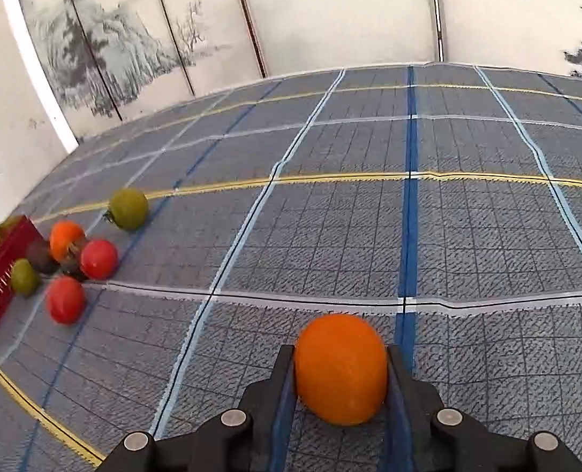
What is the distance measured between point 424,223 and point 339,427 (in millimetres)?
120

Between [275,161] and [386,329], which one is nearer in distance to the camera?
[386,329]

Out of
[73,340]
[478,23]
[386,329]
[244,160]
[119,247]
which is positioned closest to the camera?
[386,329]

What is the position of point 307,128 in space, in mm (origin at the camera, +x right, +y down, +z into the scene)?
(14, -109, 321)

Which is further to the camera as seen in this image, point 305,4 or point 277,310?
point 305,4

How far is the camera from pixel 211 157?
0.330 metres

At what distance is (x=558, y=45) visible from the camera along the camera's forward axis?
0.467 meters

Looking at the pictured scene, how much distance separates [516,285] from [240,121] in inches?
14.15

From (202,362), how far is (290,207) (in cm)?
11.7

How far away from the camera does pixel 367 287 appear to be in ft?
0.506

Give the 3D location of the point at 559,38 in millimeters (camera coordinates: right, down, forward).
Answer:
(564, -477, 455)

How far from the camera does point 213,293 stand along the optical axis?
0.181 m

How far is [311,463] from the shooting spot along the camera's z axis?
10.0cm

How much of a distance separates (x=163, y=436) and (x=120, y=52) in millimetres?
1566

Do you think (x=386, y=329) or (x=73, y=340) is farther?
(x=73, y=340)

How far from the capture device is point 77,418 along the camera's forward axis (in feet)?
0.458

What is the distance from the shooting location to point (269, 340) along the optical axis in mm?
148

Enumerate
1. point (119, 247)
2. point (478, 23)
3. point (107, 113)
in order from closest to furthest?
point (119, 247), point (478, 23), point (107, 113)

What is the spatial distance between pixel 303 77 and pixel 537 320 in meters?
0.494

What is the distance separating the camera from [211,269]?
197 millimetres

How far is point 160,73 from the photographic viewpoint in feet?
3.949

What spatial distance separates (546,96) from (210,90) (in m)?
1.107

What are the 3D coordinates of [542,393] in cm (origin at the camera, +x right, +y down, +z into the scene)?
(9.4, 5.8, 8.7)
